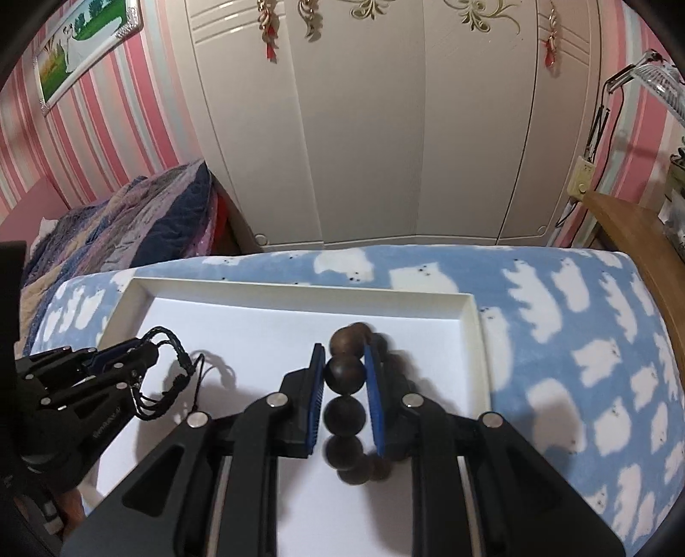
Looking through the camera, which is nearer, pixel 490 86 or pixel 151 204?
pixel 490 86

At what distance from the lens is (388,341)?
195mm

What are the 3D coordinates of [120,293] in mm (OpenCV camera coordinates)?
(-286, 15, 250)

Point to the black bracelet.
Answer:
(180, 360)

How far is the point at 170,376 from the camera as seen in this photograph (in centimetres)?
18.4

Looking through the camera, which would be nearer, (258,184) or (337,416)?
(337,416)

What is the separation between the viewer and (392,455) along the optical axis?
0.200 feet

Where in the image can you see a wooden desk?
(634, 232)

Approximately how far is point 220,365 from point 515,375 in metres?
0.236

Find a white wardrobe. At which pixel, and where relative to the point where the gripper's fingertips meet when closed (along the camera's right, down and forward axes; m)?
(364, 129), offset (0.070, -0.532, 0.625)

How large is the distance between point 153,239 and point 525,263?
2.929 ft

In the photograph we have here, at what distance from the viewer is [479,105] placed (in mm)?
638

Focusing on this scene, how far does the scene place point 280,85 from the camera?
63.1 centimetres

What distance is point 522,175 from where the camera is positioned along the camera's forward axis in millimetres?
801

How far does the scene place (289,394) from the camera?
0.081 m

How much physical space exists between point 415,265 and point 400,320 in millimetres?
63

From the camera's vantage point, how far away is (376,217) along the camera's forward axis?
1032 mm

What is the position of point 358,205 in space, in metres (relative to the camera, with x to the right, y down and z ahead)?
(0.063, -0.296, 0.987)

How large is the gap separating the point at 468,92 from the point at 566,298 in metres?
0.772

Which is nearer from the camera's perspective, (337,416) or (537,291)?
(337,416)
